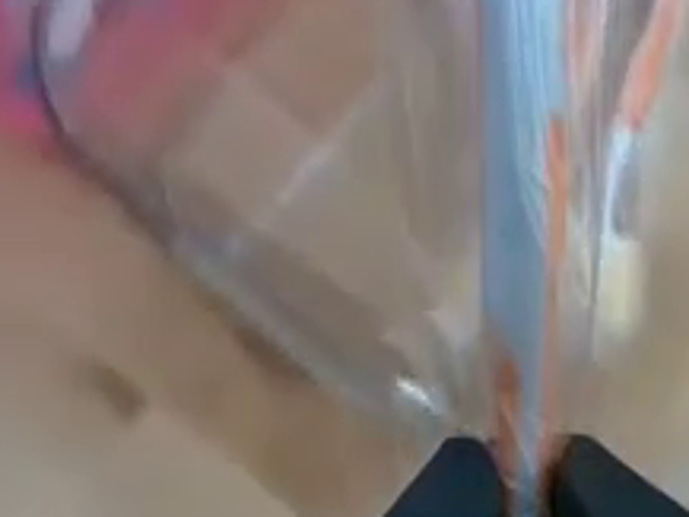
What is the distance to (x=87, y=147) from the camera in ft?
0.984

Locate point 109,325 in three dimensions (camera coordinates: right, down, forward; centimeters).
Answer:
(-6.4, 1.9, 29.3)

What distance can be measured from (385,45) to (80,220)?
0.102 metres

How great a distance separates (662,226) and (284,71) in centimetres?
12.3

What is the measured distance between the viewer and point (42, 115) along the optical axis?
0.980 feet

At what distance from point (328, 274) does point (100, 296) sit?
0.208 ft

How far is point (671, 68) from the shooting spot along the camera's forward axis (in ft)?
1.044

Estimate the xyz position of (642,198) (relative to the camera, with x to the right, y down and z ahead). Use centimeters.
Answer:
(9.1, -1.8, 31.0)

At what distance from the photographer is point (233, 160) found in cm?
30.3

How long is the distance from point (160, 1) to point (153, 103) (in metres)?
0.028

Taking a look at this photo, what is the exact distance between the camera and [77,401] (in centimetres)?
28.8

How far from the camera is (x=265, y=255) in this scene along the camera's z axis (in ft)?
0.982

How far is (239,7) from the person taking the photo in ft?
1.013

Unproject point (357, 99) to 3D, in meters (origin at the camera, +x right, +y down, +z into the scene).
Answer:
(0.005, -0.046, 0.309)

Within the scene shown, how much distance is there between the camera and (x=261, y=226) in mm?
301

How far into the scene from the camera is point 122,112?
0.992 ft

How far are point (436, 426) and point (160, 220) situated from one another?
0.098 meters

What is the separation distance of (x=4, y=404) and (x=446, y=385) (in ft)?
0.397
